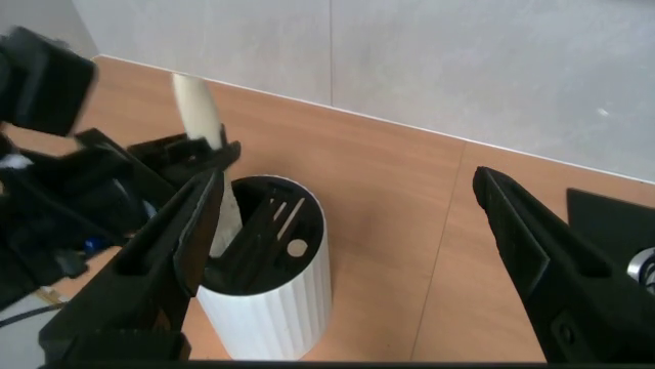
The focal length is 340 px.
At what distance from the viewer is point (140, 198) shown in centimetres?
24.1

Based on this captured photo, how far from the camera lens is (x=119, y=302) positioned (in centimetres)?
7.0

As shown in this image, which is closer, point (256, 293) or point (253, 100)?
point (256, 293)

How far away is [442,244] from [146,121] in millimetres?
759

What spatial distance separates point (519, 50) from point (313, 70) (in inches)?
15.62

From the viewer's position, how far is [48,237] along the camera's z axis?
0.221 metres

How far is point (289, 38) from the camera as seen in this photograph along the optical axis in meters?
0.710

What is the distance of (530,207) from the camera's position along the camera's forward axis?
0.337 ft

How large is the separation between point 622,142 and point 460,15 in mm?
352

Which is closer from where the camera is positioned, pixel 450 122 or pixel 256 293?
pixel 256 293

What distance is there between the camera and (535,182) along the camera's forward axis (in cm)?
63.0

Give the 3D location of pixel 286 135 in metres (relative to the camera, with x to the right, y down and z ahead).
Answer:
(-0.091, -0.115, 0.767)

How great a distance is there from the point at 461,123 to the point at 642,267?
1.185ft

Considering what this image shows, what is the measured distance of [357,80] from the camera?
707 millimetres

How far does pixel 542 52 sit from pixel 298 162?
47.2cm

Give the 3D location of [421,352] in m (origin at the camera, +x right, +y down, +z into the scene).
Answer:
(0.125, 0.217, 0.438)

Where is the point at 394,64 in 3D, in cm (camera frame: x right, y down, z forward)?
(13.3, -23.6, 64.6)

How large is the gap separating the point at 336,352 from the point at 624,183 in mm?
598

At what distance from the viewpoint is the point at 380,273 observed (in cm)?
52.0

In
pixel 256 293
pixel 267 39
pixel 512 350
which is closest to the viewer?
pixel 256 293

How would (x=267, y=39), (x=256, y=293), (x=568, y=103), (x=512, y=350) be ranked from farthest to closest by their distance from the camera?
(x=267, y=39), (x=568, y=103), (x=512, y=350), (x=256, y=293)

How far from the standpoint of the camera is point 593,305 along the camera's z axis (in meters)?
0.072
